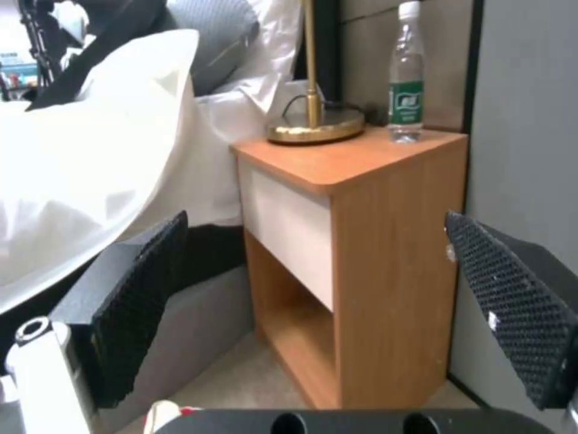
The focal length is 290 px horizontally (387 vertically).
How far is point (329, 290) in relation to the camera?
0.467 m

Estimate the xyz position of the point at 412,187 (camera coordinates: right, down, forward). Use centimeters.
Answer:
(20.4, -3.5, 48.8)

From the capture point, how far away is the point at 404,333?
1.873 feet

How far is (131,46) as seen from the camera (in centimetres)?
61.0

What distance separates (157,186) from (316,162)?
31.7cm

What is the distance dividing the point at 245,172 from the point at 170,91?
20.2 centimetres

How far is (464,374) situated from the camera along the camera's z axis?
68.6cm

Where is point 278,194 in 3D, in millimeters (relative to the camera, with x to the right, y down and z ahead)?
(-21, -28, 551)

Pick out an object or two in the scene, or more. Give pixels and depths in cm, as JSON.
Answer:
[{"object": "nightstand", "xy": [356, 241], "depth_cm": 44.5}]

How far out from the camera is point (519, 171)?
0.496 m

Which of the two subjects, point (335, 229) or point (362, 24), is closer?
point (335, 229)

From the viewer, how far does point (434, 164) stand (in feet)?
1.659

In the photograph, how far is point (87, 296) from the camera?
0.077 m

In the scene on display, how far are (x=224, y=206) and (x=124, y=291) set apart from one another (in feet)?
2.228

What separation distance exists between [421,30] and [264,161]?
38.7 centimetres

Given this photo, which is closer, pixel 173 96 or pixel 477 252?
pixel 477 252

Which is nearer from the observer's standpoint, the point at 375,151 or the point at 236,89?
the point at 375,151

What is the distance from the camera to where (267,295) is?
0.864 metres
